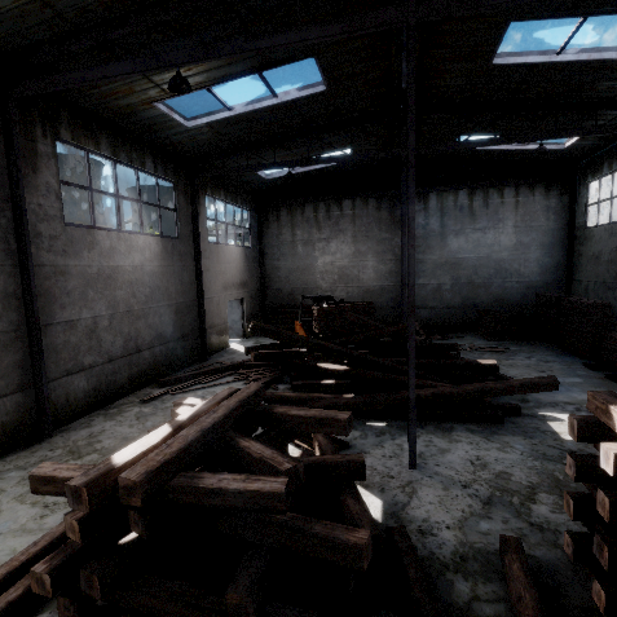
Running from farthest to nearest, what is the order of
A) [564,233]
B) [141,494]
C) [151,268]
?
[564,233]
[151,268]
[141,494]

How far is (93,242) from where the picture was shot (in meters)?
10.8

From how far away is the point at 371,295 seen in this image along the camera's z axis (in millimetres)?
23159

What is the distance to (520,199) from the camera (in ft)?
69.8

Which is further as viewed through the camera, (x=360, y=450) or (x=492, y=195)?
(x=492, y=195)

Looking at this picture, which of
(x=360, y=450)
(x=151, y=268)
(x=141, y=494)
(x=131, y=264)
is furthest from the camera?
(x=151, y=268)

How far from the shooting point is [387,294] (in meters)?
23.0

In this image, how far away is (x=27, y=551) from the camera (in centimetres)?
474

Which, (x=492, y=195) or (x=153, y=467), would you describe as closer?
(x=153, y=467)

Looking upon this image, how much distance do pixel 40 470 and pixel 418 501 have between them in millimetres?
5039

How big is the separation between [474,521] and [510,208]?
1919 centimetres

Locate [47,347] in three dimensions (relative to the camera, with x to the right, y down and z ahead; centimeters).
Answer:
(-602, 89, 916)

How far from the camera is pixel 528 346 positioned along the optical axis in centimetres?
1765

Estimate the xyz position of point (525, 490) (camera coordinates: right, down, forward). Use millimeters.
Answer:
(3319, 2814, 6452)

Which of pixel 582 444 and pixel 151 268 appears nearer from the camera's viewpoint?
pixel 582 444

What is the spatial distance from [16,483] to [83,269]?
538 centimetres

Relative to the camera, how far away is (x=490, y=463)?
24.1 ft

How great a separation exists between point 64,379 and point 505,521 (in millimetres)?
9512

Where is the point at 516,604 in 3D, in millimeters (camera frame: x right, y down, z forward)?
(1984, 2846, 3975)

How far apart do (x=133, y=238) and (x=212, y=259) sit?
18.3 feet

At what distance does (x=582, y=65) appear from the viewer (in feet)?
36.1

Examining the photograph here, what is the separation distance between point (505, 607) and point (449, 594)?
530 millimetres

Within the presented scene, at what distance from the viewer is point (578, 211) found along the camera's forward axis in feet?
66.7
